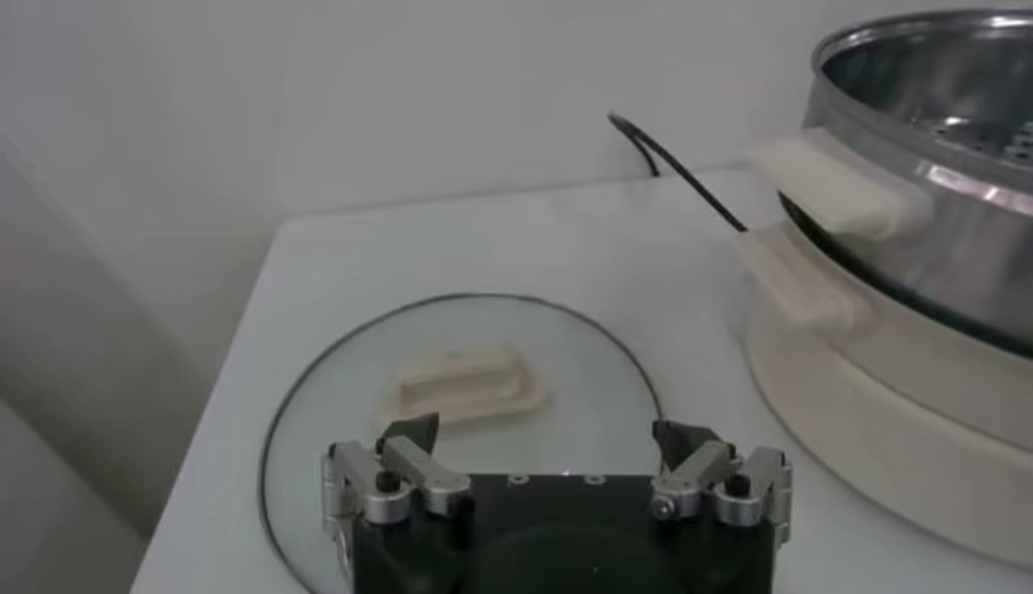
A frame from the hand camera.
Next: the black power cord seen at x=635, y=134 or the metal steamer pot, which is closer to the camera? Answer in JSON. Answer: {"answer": "metal steamer pot"}
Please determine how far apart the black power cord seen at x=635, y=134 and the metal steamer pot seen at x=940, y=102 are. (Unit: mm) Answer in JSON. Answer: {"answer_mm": 222}
